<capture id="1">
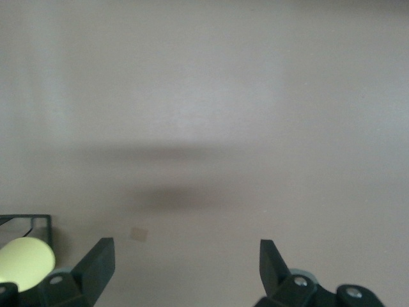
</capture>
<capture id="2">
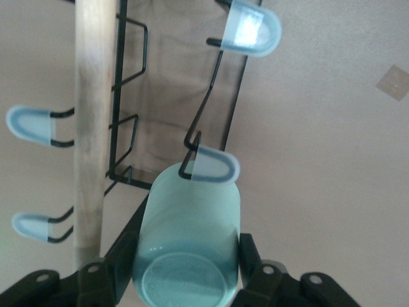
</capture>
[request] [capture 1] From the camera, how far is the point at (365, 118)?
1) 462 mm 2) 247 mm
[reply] 1)
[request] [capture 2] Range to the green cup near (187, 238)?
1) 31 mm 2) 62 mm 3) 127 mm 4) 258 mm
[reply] 3)
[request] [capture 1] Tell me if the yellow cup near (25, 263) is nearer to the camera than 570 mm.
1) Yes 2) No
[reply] 1)
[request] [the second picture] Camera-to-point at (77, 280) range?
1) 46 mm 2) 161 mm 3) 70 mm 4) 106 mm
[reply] 4)
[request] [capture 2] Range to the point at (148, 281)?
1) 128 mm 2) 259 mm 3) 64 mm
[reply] 1)
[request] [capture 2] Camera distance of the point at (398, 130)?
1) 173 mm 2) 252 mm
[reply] 2)
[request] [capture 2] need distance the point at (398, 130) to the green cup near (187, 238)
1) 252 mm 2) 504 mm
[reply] 1)
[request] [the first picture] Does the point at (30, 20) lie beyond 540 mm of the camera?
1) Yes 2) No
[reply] 2)
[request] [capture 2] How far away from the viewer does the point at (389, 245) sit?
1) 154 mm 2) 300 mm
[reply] 2)
